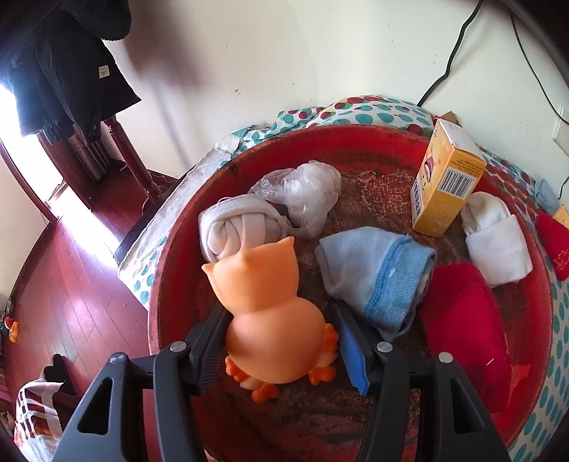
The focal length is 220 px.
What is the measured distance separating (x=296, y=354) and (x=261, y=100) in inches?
22.30

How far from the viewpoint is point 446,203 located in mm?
124

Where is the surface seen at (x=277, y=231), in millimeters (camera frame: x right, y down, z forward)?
(-2, -9, 144)

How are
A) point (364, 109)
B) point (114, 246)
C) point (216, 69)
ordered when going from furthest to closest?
1. point (114, 246)
2. point (216, 69)
3. point (364, 109)

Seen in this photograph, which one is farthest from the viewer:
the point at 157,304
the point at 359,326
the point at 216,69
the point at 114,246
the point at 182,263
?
the point at 114,246

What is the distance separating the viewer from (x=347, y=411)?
0.320ft

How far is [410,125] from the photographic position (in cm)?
23.4

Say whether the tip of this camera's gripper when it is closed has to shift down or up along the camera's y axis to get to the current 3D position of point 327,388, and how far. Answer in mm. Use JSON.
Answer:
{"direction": "down", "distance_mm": 51}

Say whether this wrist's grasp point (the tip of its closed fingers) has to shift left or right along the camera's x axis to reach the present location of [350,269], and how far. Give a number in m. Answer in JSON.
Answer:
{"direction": "right", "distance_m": 0.038}

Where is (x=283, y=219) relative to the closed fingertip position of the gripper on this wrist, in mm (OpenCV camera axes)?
(2, -52, 14)

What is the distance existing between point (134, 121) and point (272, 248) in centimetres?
127.4

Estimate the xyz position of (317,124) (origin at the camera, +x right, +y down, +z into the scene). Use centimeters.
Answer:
(5.7, -18.9, 30.0)

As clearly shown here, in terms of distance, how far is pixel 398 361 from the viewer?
0.062 m

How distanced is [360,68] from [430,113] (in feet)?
0.506

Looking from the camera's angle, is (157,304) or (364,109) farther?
(364,109)

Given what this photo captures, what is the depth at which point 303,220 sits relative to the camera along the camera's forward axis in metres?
0.141

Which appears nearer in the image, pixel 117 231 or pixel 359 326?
pixel 359 326

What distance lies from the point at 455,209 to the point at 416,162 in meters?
0.103

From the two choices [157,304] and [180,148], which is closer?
[157,304]

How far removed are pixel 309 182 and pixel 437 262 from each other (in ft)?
0.399

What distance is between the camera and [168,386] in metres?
0.052

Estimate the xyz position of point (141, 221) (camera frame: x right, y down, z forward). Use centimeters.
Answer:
(-32.4, -5.5, 42.9)

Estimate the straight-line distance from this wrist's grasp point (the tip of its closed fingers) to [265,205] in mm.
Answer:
62

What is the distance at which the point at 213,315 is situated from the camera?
9.5 centimetres

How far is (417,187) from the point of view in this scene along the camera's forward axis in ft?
0.531

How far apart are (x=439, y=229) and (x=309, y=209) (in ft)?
0.377

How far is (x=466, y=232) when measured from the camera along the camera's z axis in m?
0.143
